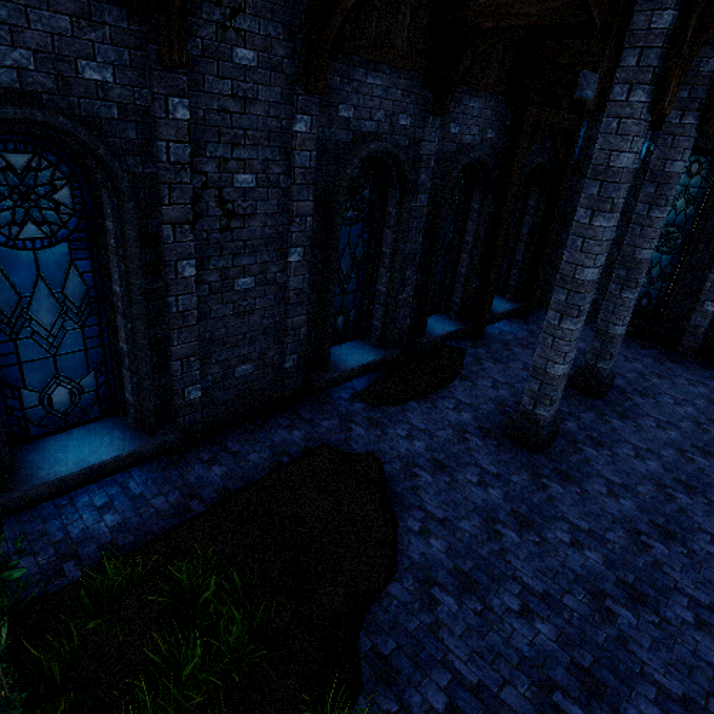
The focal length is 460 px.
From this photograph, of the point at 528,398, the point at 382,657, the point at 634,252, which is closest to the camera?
the point at 382,657

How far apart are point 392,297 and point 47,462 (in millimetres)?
6282

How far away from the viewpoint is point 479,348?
39.3ft

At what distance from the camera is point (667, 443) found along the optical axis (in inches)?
348

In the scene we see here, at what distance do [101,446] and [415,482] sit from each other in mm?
4493

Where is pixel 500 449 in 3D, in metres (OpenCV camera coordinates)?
(2.56, 1.62, 8.15)

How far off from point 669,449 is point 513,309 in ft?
19.2

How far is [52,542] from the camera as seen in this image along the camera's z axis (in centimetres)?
566

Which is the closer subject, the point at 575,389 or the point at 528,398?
the point at 528,398

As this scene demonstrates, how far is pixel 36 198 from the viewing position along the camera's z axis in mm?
5060

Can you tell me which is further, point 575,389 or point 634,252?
point 575,389

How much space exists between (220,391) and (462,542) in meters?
4.28

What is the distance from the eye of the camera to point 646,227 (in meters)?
8.61

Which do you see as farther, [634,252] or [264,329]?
[634,252]

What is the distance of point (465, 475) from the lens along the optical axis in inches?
293

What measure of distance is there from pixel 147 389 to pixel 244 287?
2.01m

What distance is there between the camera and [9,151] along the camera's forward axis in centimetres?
473

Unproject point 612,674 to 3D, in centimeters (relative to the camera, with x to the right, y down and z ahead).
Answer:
(266, 329, 489)

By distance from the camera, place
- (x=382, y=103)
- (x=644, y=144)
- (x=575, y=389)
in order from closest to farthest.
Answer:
1. (x=382, y=103)
2. (x=575, y=389)
3. (x=644, y=144)

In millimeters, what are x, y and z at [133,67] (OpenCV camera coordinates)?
(-2427, -3154, 4830)

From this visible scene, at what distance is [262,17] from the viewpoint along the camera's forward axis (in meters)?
5.54

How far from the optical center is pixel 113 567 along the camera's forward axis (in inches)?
198

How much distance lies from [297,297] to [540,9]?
574cm
